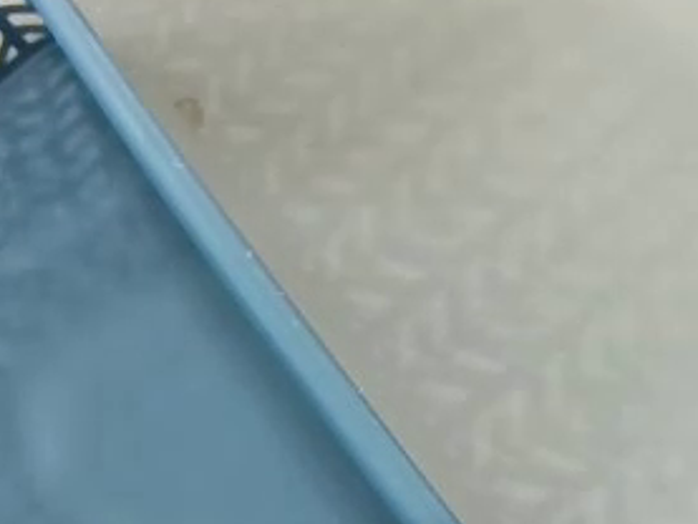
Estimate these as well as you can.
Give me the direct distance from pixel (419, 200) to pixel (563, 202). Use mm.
42 mm

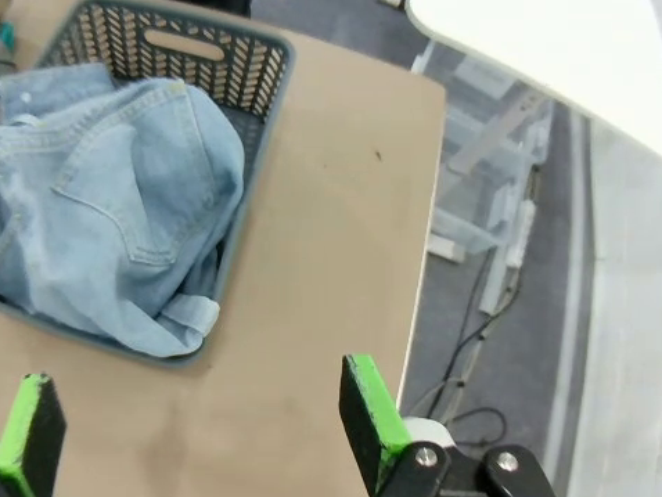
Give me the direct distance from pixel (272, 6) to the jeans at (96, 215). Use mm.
1668 mm

